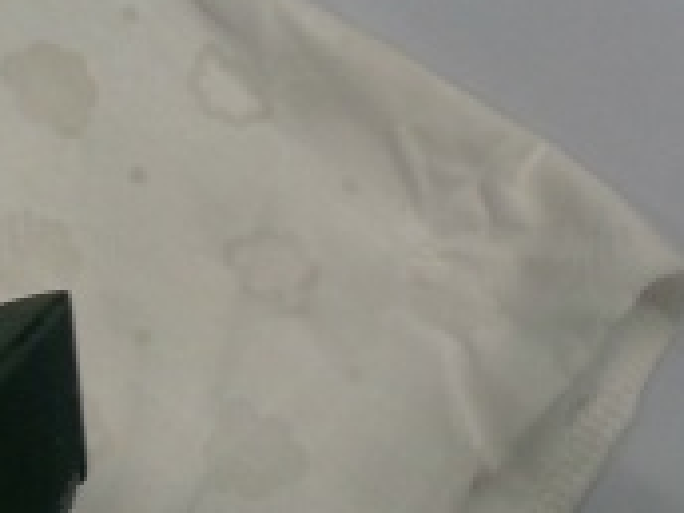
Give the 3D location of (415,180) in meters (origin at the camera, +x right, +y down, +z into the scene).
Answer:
(0.014, -0.014, 0.163)

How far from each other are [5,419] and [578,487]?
97 millimetres

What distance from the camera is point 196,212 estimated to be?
164 mm

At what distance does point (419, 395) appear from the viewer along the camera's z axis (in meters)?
0.148

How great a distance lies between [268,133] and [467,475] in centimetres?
7.5

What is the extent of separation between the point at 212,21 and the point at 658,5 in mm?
90

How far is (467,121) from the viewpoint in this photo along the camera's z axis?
167mm

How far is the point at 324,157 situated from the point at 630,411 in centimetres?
7.3

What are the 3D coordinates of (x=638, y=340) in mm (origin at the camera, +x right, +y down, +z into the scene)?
(52, 15, 150)

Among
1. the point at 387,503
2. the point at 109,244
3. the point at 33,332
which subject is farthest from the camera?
the point at 109,244

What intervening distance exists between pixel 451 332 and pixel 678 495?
1.81 inches

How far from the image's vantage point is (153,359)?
15.4 cm

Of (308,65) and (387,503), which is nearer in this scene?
(387,503)

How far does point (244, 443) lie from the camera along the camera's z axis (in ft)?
0.481

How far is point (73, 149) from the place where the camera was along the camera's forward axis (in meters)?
0.171

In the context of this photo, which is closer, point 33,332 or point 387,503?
point 33,332

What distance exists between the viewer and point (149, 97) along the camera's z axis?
0.175 meters

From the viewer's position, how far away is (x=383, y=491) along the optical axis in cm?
14.2

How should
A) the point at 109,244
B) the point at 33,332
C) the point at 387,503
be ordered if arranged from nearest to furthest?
the point at 33,332 → the point at 387,503 → the point at 109,244

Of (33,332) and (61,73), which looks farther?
(61,73)

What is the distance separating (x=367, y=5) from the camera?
0.590 feet

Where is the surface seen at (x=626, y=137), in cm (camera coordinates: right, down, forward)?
(5.4, -2.2, 16.3)

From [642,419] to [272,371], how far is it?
0.209 ft
